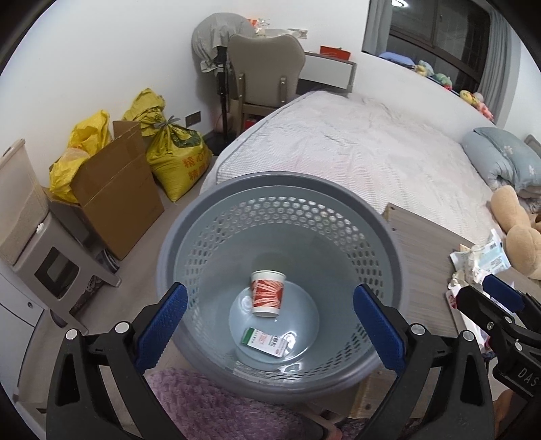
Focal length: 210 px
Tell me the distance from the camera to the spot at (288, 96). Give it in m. 1.039 m
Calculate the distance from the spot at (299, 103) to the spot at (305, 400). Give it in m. 1.095 m
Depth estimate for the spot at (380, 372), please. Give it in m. 0.148 m
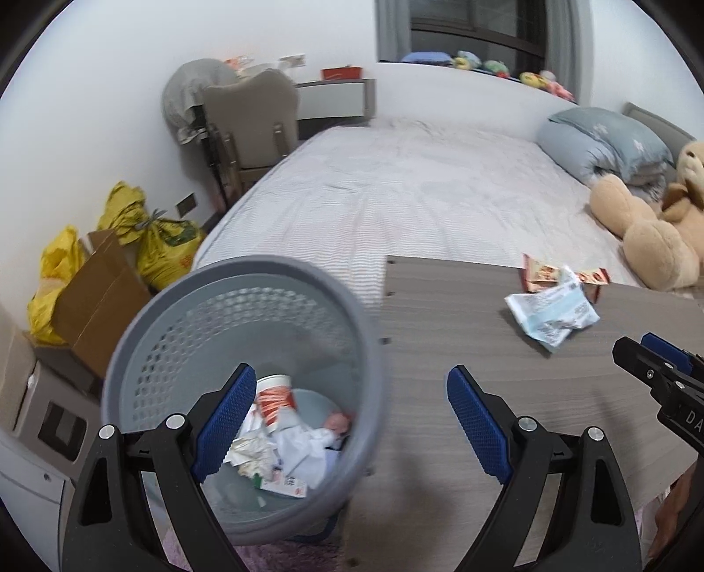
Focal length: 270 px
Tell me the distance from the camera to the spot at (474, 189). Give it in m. 0.659 m
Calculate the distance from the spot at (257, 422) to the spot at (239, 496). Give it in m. 0.132 m
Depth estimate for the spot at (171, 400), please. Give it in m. 0.250 m
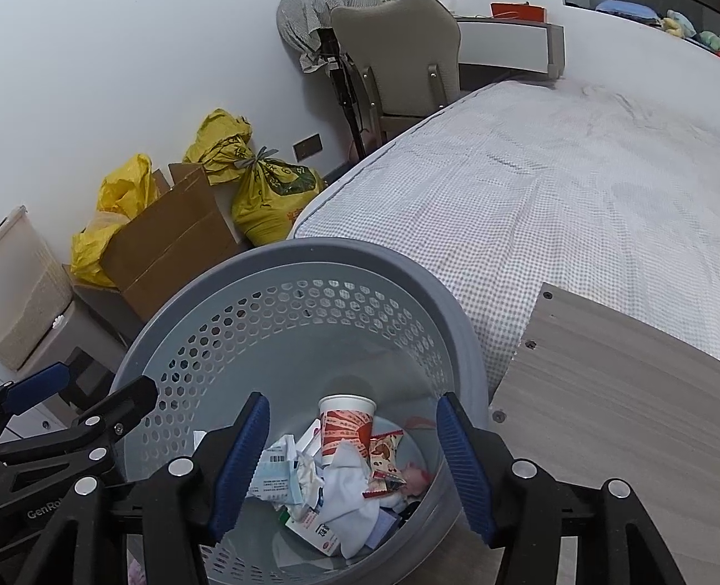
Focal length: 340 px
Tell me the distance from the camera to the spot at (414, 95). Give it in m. 1.067 m
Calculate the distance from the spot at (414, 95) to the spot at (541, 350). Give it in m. 1.147 m
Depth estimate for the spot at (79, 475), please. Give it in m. 0.069 m
